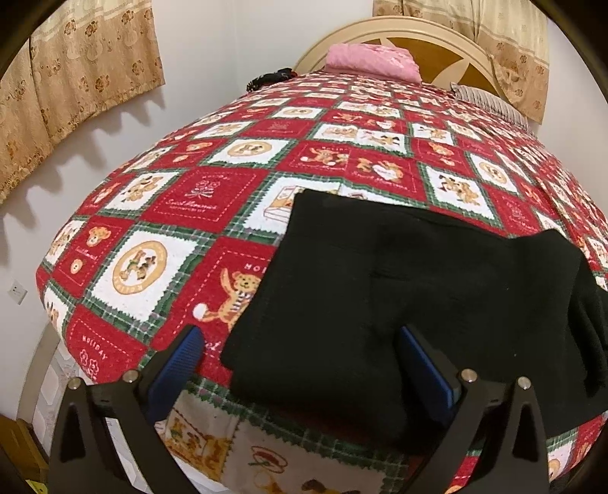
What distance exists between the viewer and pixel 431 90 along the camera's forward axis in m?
0.836

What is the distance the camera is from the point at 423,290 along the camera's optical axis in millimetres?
111

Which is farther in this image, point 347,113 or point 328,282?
point 347,113

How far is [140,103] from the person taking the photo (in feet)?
2.668

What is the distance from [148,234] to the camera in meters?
0.172

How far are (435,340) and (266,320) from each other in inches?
3.41

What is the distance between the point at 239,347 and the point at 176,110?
5.037 ft

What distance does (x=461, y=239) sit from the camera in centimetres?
12.9

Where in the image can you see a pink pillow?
(372, 59)

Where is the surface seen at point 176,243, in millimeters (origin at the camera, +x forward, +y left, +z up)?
(163, 94, 13)

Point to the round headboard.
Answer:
(448, 45)

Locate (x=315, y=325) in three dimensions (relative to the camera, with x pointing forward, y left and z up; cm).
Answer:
(10.3, -0.8, -3.0)

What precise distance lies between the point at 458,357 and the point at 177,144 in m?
0.433

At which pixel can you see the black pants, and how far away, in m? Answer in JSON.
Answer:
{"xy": [399, 288], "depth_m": 0.114}

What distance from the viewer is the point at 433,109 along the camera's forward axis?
0.488m

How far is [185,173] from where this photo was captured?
23.3 centimetres

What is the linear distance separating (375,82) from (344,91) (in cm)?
43.4

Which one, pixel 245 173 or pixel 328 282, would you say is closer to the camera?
pixel 328 282

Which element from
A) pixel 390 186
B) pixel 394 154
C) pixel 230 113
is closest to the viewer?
pixel 390 186

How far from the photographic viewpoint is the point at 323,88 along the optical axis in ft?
1.970
